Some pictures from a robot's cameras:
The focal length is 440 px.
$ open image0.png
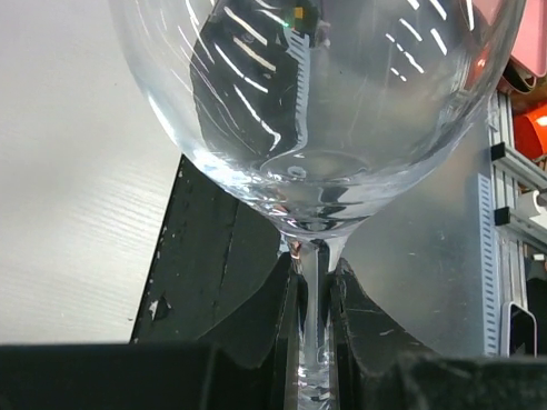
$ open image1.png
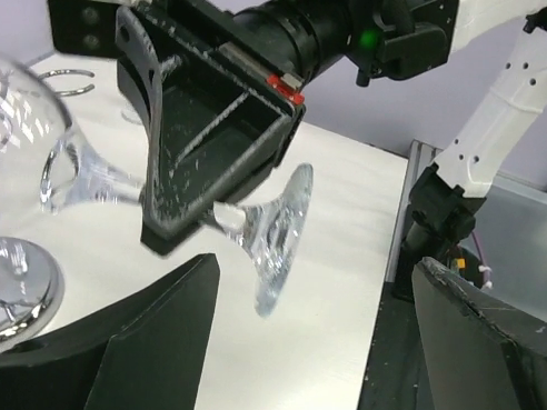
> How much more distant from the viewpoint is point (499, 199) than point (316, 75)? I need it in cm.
50.0 cm
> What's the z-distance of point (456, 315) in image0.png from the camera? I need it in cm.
56.1 cm
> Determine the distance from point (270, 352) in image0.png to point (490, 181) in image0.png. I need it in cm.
73.2 cm
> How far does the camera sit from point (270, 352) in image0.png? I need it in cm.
7.0 cm
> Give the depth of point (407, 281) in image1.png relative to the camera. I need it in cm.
58.6 cm
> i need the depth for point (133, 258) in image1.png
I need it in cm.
55.2 cm
